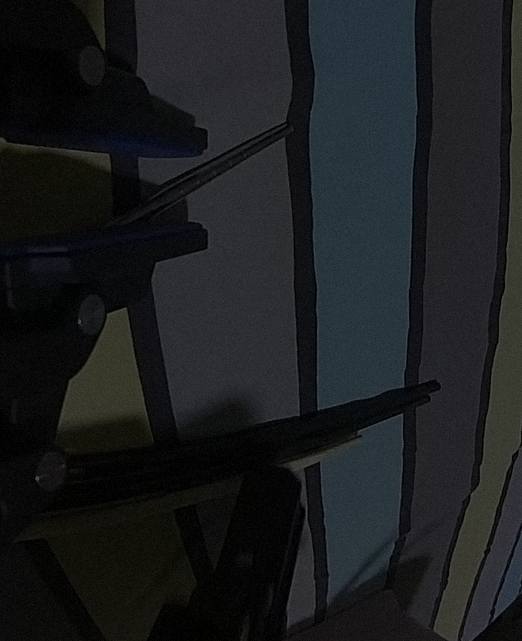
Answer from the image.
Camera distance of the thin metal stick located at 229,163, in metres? Approx. 0.132 m
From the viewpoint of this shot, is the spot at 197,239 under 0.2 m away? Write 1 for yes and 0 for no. 1
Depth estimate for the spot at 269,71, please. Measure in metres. Approx. 0.127 m
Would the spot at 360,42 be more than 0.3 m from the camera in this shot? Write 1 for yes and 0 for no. 0
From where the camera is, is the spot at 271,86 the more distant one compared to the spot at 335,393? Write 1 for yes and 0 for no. 0
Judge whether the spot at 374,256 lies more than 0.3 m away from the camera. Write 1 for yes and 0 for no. 0
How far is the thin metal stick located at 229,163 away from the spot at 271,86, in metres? Approx. 0.024 m
